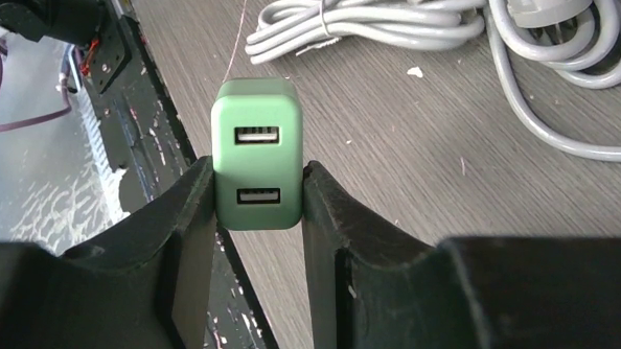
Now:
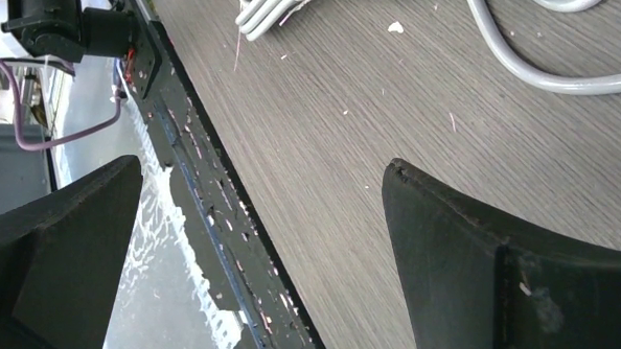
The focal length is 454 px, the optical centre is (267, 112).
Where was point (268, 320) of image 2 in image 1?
[222, 340]
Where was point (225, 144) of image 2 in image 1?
[198, 154]
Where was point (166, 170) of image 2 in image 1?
[117, 172]
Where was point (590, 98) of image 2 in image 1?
[596, 163]
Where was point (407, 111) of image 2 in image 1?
[416, 150]
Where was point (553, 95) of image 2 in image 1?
[563, 155]
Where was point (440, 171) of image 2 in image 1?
[444, 210]
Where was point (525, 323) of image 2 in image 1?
on the gripper
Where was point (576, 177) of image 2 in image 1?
[577, 229]
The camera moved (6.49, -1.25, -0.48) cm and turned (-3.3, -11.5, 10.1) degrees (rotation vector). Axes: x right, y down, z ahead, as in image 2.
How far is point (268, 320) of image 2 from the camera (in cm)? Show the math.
Match in image 1: (222, 340)
Lens distortion: small
With the camera's turn undone = (222, 340) rotated by (3.3, 11.5, -10.1) degrees = (351, 306)
Parallax in x = 351 - 268 = 83 px
Pixels from centre = 351 - 267 = 84 px
Depth = (focal length · move right - pixels from centre · move ahead) / parallax = (454 · 6.49 - 84 · (-0.48)) / 83 = (2946.46 - (-40.32)) / 83 = 2986.78 / 83 = 36.0 cm
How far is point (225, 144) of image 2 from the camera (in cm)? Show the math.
Match in image 1: (198, 154)
Lens distortion: small
With the camera's turn undone = (198, 154) rotated by (3.3, 11.5, -10.1) degrees = (295, 131)
Parallax in x = 295 - 225 = 70 px
Pixels from centre = 295 - 267 = 28 px
Depth = (focal length · move right - pixels from centre · move ahead) / parallax = (454 · 6.49 - 28 · (-0.48)) / 70 = (2946.46 - (-13.44)) / 70 = 2959.9 / 70 = 42.3 cm
